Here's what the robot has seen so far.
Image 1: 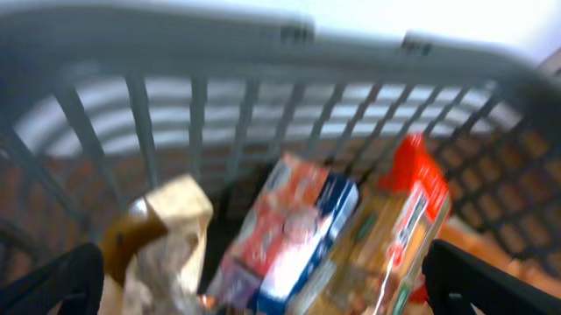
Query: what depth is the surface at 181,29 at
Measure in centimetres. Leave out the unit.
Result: 15.9
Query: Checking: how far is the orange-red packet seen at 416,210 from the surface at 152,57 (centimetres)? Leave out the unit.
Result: 23.1
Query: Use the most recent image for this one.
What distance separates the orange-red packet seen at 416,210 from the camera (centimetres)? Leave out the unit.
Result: 24.4
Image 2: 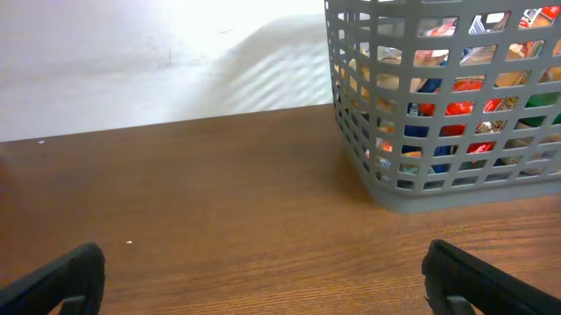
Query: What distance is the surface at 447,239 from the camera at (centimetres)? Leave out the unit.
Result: 30.3
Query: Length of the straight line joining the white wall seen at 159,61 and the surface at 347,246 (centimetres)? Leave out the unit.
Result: 48.4
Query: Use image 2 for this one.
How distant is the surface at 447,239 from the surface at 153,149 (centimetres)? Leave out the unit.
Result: 47.5
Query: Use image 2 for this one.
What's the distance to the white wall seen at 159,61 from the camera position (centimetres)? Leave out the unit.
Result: 54.9
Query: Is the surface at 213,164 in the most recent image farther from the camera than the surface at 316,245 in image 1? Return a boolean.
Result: True
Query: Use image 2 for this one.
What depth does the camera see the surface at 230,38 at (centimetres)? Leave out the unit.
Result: 54.0
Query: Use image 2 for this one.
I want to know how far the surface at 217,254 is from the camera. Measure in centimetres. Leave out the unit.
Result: 31.0
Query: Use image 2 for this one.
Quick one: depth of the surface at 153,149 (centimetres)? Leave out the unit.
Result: 51.8
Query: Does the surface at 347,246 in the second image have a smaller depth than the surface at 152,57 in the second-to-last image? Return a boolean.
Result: False
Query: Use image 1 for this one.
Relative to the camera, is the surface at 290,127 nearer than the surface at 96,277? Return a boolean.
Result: False
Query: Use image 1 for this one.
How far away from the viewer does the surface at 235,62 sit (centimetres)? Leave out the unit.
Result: 17.8
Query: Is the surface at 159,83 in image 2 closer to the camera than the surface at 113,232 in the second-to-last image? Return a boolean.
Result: False
